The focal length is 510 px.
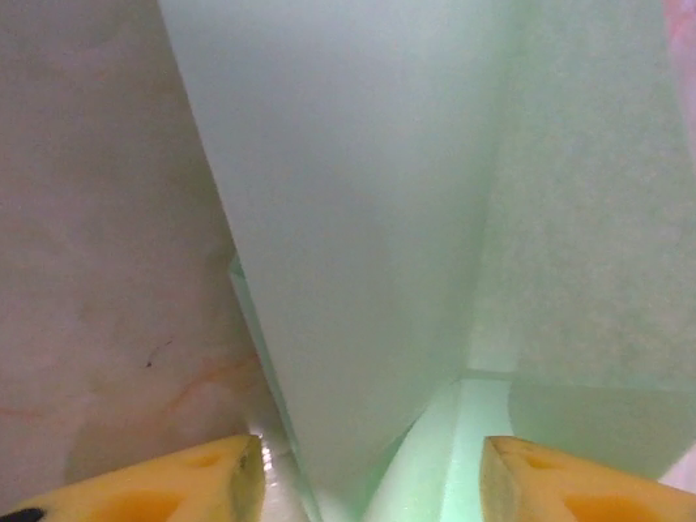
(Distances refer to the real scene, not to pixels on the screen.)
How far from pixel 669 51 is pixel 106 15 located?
5.62 inches

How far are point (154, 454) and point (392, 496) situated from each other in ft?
0.184

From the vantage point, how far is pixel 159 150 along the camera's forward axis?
7.7 centimetres

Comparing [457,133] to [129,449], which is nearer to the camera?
[129,449]

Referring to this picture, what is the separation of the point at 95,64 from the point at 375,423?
0.273 ft

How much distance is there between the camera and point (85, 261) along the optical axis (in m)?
0.075

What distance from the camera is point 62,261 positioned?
2.90 inches

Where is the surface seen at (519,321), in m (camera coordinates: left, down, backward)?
(-0.043, 0.015, -0.127)

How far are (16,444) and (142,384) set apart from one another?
0.018 m

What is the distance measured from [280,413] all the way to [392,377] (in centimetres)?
2.6

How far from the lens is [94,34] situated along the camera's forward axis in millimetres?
71

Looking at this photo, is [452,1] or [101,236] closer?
[101,236]

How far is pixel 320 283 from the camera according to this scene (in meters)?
0.096

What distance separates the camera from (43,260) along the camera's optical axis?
0.072 m

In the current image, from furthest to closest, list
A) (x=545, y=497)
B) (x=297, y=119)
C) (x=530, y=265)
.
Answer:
(x=530, y=265), (x=297, y=119), (x=545, y=497)

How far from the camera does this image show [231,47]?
0.080m

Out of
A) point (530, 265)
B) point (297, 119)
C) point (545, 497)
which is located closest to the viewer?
point (545, 497)

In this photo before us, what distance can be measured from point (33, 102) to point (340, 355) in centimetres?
6.5

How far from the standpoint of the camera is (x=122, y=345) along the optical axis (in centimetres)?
8.0

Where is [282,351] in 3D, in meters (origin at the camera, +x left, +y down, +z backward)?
(0.012, 0.017, -0.094)

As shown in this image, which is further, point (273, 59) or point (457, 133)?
point (457, 133)

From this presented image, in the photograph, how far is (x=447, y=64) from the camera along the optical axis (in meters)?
0.102

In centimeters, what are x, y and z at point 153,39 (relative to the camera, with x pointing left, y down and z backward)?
(2.8, -3.2, -7.4)
